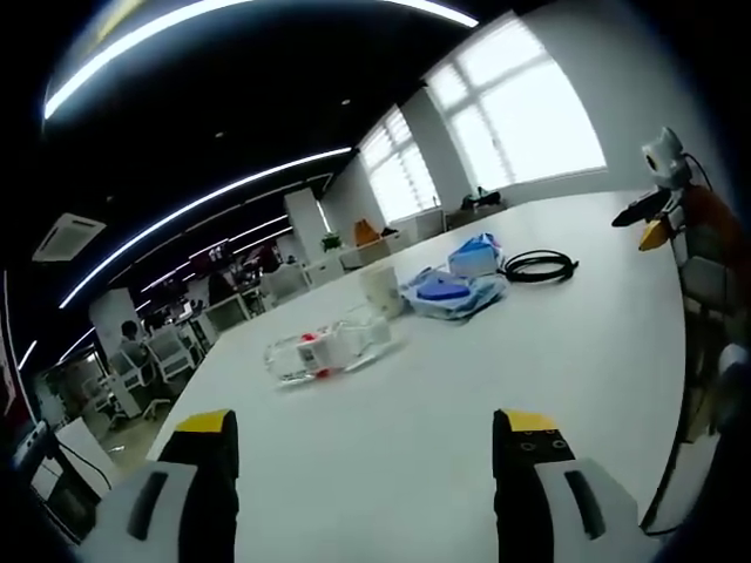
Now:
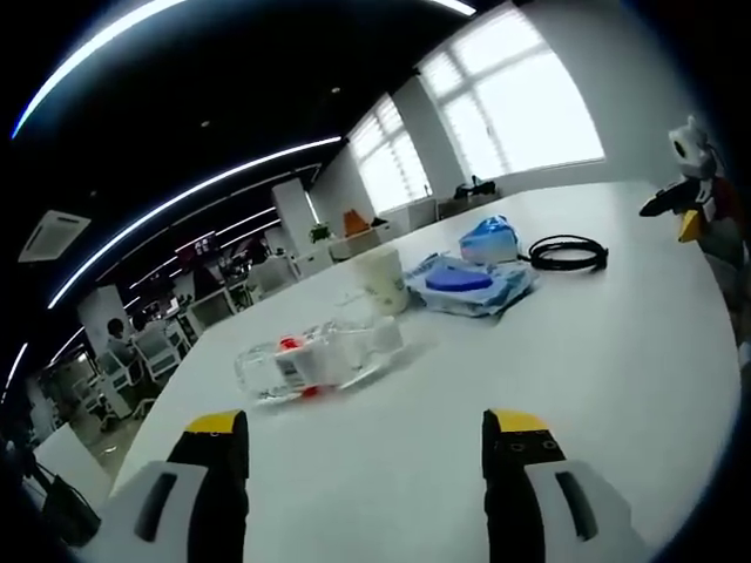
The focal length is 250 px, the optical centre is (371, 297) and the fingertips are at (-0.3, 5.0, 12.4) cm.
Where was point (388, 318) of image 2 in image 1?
[381, 319]
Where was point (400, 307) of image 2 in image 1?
[395, 313]
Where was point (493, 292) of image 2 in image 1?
[464, 300]
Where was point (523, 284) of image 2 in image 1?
[491, 294]
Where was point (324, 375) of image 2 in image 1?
[333, 361]
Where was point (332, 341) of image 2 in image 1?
[340, 335]
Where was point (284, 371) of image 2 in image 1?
[304, 357]
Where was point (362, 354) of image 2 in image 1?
[361, 345]
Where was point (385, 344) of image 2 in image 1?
[378, 338]
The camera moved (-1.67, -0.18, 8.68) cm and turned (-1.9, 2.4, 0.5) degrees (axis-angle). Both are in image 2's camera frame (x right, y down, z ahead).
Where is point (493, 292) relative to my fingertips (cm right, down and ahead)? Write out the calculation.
Match in image 1: (464, 300)
Lens distortion: too large to triangulate
Estimated depth ≈ 24.6 cm
Right of the camera ≈ 13.1 cm
Down from the camera ≈ -0.5 cm
From the fingertips = (right, down, depth) - fingertips = (13.1, -0.5, 24.6) - (-0.3, 5.0, 12.4) = (13.4, -5.5, 12.2) cm
Between the fingers? no
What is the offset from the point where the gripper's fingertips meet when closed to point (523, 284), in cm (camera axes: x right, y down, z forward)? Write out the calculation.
Match in image 1: (491, 294)
Lens distortion: too large to triangulate
Estimated depth ≈ 24.9 cm
Right of the camera ≈ 17.5 cm
Down from the camera ≈ -1.5 cm
From the fingertips = (right, down, depth) - fingertips = (17.5, -1.5, 24.9) - (-0.3, 5.0, 12.4) = (17.8, -6.5, 12.5) cm
Between the fingers? no
